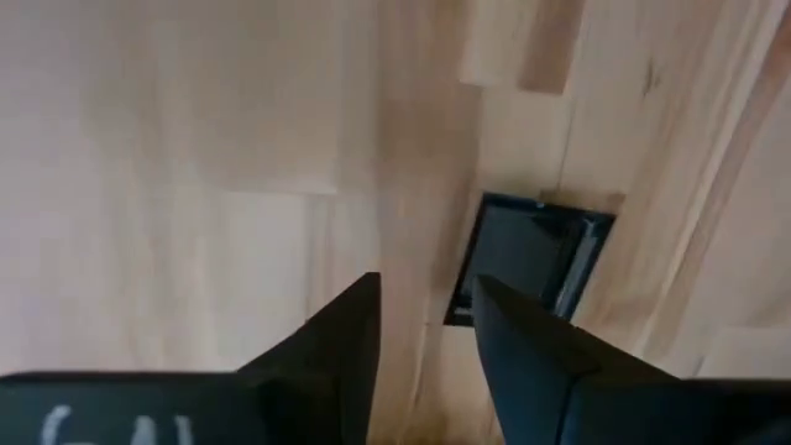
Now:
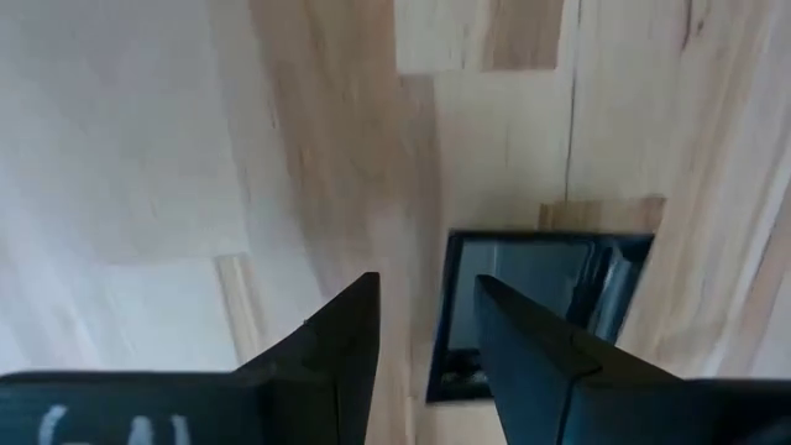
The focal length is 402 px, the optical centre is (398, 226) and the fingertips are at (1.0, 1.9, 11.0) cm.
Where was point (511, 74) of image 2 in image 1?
[534, 95]
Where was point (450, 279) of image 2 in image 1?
[474, 232]
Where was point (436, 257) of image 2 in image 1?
[466, 213]
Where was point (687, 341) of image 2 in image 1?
[631, 306]
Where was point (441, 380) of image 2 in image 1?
[455, 312]
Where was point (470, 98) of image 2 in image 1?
[504, 106]
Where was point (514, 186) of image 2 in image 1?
[526, 171]
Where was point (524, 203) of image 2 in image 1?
[530, 184]
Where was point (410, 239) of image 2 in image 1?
[449, 198]
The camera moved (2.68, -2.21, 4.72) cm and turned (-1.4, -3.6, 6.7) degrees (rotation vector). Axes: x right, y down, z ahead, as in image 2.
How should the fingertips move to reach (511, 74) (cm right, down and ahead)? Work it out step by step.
In image 1: (534, 95)
Lens distortion: small
Corrected for the turn = (534, 95) rotated by (1.4, 3.6, -6.7) degrees = (547, 64)
Shift in x = 547 − 511 = 36 px
Pixels from centre = 547 − 398 = 149 px
Depth = (focal length × move right − pixels from centre × move ahead) / shift = (402 × 2.68 − 149 × 4.72) / 36 = (1077.36 − 703.28) / 36 = 374.08 / 36 = 10.4 cm
Right of the camera = (x − centre x) × depth / focal length = (511 − 398) × 10.4 / 402 = 2.9 cm
Down from the camera = (y − centre y) × depth / focal length = (74 − 226) × 10.4 / 402 = -3.9 cm
Offset = (right, down, depth) − fingertips = (2.9, -3.9, 10.4) − (1.0, 1.9, 11.0) = (1.9, -5.8, -0.6) cm
Would the fingertips close on that exact spot? no
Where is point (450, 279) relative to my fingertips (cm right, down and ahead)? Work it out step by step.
In image 1: (474, 232)
Lens distortion: small
Corrected for the turn = (474, 232) rotated by (1.4, 3.6, -6.7) degrees = (500, 212)
Shift in y = 212 − 279 = -67 px
Pixels from centre = 212 − 226 = -14 px
Depth = (focal length × move down − pixels from centre × move ahead) / shift = (402 × (-2.21) − (-14) × 4.72) / (-67) = (-888.42 − (-66.08)) / (-67) = -822.34 / (-67) = 12.3 cm
Right of the camera = (x − centre x) × depth / focal length = (450 − 398) × 12.3 / 402 = 1.6 cm
Down from the camera = (y − centre y) × depth / focal length = (279 − 226) × 12.3 / 402 = 1.6 cm
Offset = (right, down, depth) − fingertips = (1.6, 1.6, 12.3) − (1.0, 1.9, 11.0) = (0.6, -0.3, 1.3) cm
Would the fingertips close on that exact spot? maybe
